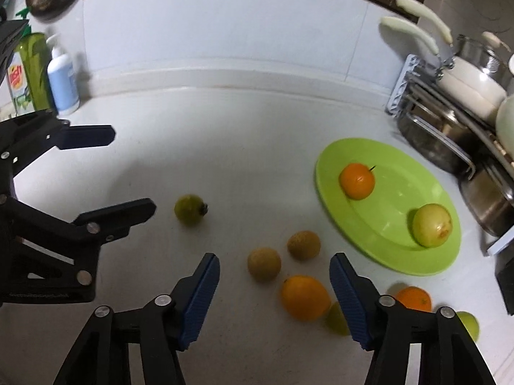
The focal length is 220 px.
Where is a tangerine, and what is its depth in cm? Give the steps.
Location: (357, 180)
Edge pixels: (343, 168), (370, 194)
Size in the image = √((370 − 343)² + (194 − 168)²) = 37 px
True size ≈ 4.1 cm
Distance from the camera = focal length × true size ÷ size in the image = 220 × 4.1 ÷ 37 = 24.4 cm
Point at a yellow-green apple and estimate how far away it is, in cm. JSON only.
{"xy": [431, 224], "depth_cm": 19.0}
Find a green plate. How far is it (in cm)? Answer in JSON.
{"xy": [398, 201], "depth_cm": 25.8}
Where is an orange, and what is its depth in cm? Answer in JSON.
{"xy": [305, 297], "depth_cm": 14.2}
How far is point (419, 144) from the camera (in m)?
0.360
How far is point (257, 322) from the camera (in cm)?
14.8
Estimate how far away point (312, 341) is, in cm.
14.3
